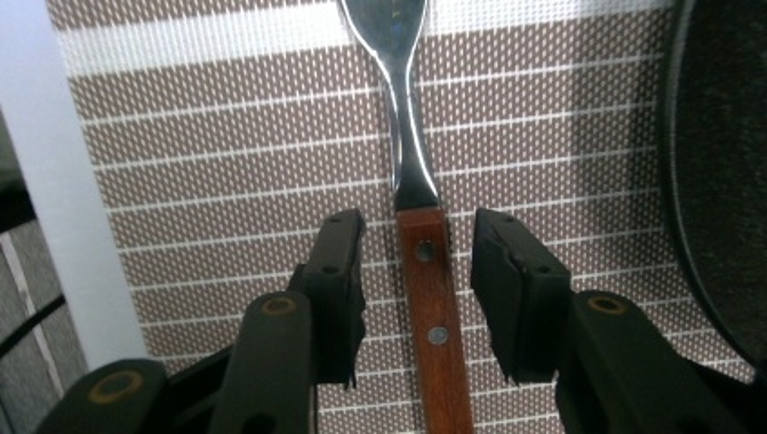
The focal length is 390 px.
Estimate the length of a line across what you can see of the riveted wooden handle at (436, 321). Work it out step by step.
Actual span ≈ 1.2 cm
Edge pixels: (410, 325), (459, 318)
Span in pixels = √((459 − 410)² + (325 − 318)²) = 49 px
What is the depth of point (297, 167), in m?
0.11
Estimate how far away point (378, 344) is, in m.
0.13
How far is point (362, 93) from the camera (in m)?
0.11
